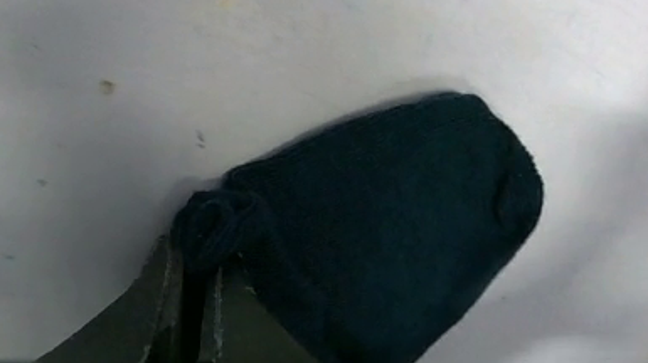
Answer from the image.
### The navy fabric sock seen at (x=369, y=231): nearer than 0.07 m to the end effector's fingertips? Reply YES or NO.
YES

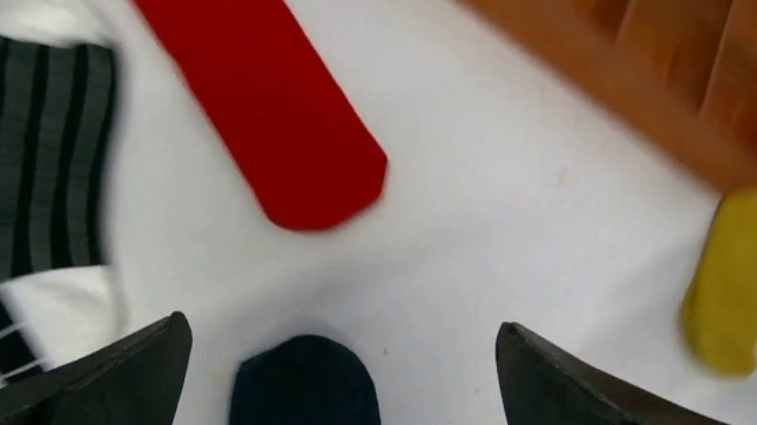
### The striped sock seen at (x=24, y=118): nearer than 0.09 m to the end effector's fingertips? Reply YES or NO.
NO

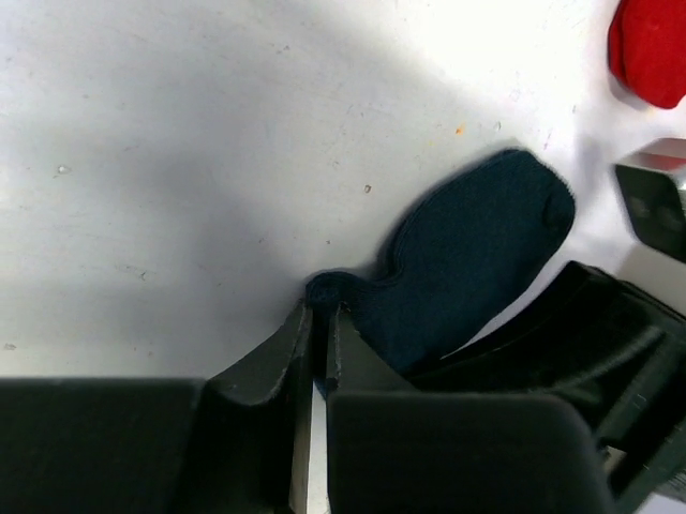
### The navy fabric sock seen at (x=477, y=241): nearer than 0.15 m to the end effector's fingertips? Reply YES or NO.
YES

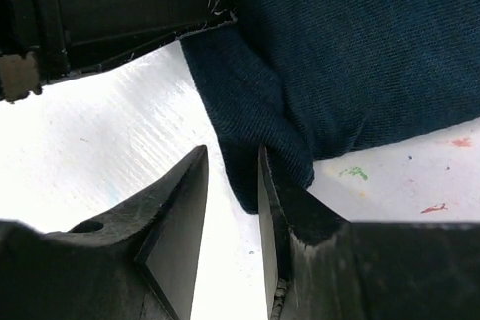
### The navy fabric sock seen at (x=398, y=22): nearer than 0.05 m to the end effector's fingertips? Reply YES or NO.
NO

